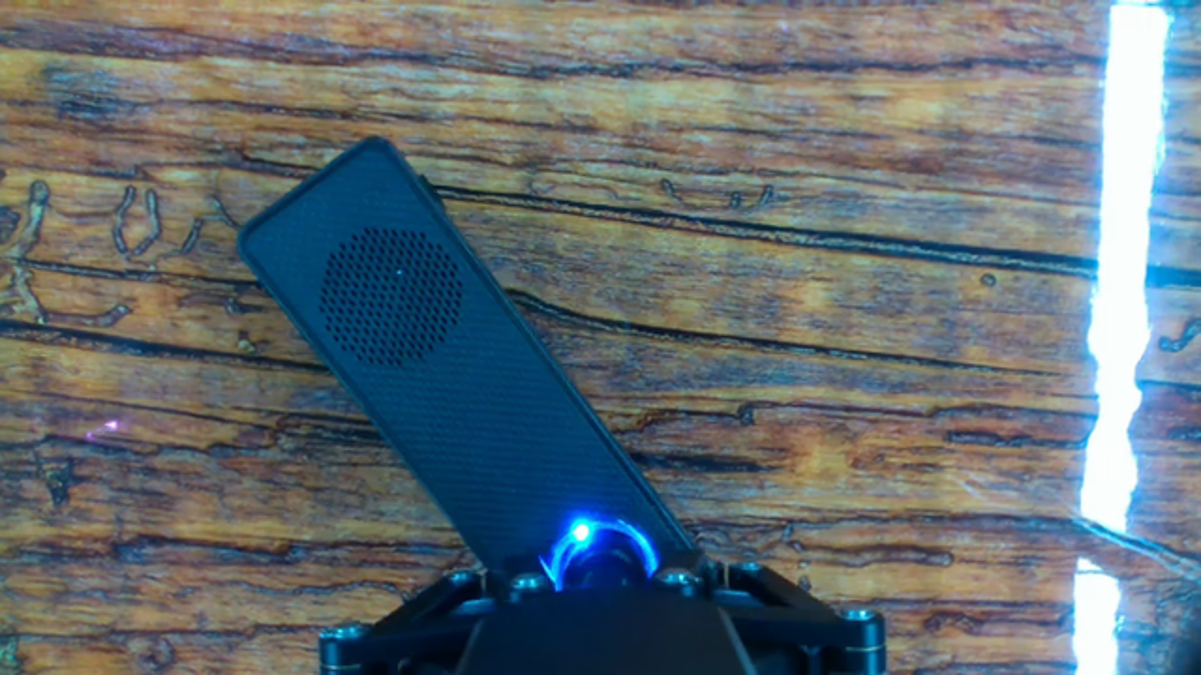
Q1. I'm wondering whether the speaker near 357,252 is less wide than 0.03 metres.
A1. No

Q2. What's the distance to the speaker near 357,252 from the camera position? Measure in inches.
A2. 10.5 inches

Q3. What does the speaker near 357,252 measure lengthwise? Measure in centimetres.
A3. 13.9 centimetres

